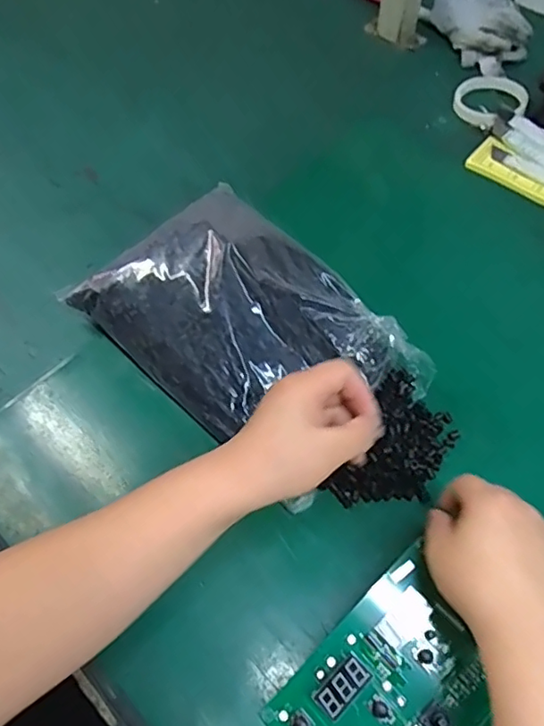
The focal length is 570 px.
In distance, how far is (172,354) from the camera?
1.597 feet

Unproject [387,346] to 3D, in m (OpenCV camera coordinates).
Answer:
(0.090, -0.012, 0.447)

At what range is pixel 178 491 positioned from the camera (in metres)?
0.34

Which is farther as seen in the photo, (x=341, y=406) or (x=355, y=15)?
(x=355, y=15)

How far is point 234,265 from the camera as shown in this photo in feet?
1.65

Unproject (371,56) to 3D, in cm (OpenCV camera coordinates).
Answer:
(14.3, -44.4, 84.1)

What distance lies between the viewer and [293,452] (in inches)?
13.55

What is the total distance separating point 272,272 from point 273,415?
186mm

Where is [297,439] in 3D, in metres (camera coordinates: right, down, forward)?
(0.016, 0.047, 0.345)

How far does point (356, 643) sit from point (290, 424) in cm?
16.3

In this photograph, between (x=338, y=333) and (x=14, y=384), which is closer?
(x=338, y=333)

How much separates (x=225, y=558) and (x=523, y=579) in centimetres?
21.6

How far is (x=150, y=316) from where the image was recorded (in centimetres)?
50.6

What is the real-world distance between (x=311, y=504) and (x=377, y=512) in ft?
0.18

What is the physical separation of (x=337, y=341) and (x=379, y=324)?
0.119 ft

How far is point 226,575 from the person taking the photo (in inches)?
16.88

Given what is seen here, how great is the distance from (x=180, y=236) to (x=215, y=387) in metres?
0.15

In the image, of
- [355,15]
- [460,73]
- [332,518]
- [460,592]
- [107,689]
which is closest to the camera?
[460,592]

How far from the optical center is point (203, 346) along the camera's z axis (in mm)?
484

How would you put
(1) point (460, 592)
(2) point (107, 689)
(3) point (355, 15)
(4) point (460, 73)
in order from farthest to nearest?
(3) point (355, 15) → (4) point (460, 73) → (2) point (107, 689) → (1) point (460, 592)

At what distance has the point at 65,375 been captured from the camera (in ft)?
1.72

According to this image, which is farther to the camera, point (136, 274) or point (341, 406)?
point (136, 274)

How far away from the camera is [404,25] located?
824 millimetres
